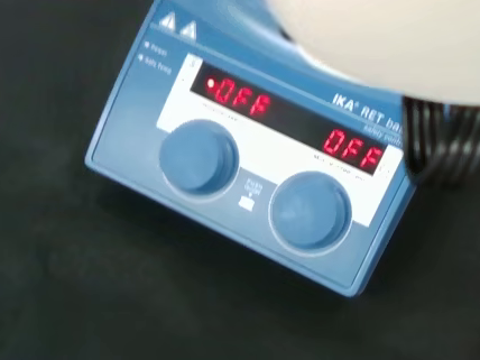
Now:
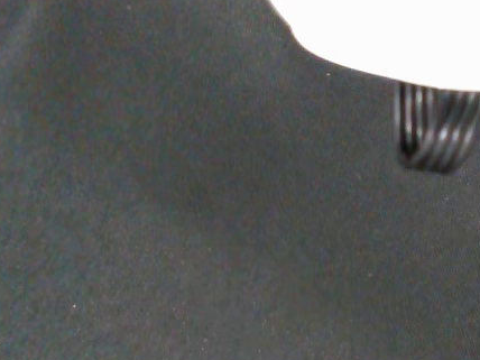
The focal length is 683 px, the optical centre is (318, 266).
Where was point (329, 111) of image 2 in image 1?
[226, 353]
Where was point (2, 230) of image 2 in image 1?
out of view
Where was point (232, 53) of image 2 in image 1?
[164, 327]
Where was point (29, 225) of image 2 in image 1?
out of view
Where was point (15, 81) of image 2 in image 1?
out of view
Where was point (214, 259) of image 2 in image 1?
out of view
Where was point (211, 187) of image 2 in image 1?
out of view
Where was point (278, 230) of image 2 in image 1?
out of view
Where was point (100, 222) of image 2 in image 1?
out of view
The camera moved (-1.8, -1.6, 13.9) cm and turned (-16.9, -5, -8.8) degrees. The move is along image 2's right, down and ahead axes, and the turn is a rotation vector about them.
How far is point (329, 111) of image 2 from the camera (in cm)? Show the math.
Same point in image 1: (226, 353)
Lens distortion: small
Without the rotation = (226, 353) rotated by (16.9, 5, 8.8) degrees = (289, 140)
Parallax in x = 289 − 329 = -40 px
Pixels from centre = 289 − 318 = -29 px
Depth = (focal length × move right − pixels from centre × move ahead) / parallax = (683 × (-1.8) − (-29) × 13.9) / (-40) = (-1229.4 − (-403.1)) / (-40) = -826.3 / (-40) = 20.7 cm
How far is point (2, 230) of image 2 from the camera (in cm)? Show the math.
Same point in image 1: out of view, so can't triangulate
Estimated depth ≈ 22.6 cm
